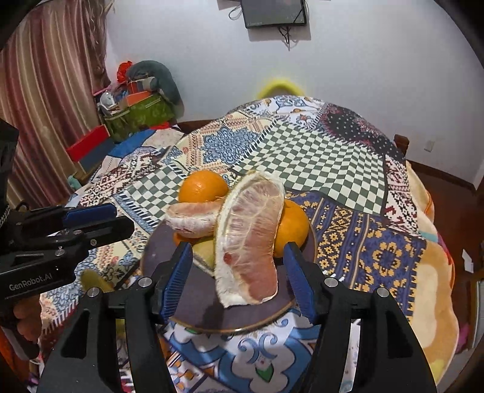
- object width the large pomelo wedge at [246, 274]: 4.8 centimeters.
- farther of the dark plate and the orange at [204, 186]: The orange.
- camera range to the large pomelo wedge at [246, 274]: 14.3 centimeters.
